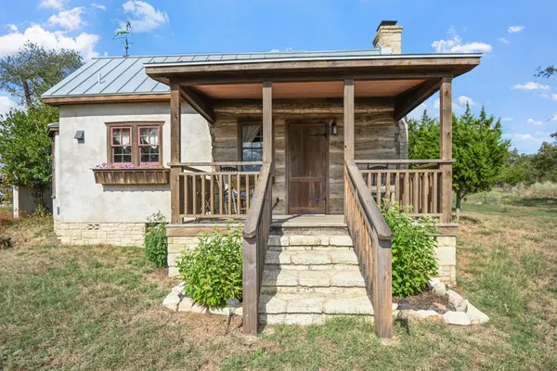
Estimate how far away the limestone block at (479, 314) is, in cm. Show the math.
Opposite edges: (467, 305), (488, 321)
Real size ≈ 29.4 cm
Size in pixels = √((488 − 467)² + (321 − 305)²) = 26 px
Focal length ≈ 320 px
Distance from the camera = focal length × real size / size in pixels = 320 × 29.4 / 26 = 361.8 cm
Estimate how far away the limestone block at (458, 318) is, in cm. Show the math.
Opposite edges: (442, 317), (470, 319)
Real size ≈ 30.0 cm
Size in pixels = √((470 − 442)² + (319 − 317)²) = 28 px
Distance from the camera = focal length × real size / size in pixels = 320 × 30.0 / 28 = 342.9 cm
